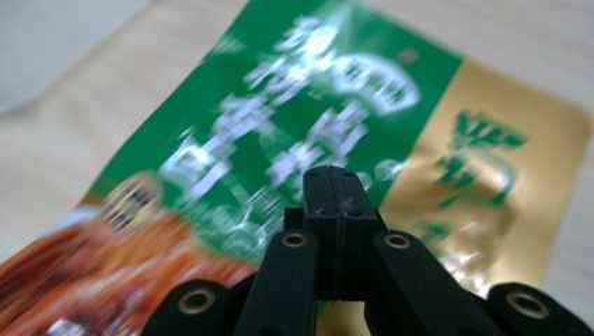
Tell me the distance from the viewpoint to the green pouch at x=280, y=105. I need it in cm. around 14.1 centimetres
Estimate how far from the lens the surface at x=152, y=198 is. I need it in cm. around 12.3 centimetres
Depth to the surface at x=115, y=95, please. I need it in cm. around 14.7 centimetres
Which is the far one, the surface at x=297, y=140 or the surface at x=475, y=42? the surface at x=475, y=42
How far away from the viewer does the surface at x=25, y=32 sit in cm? around 16.3 centimetres
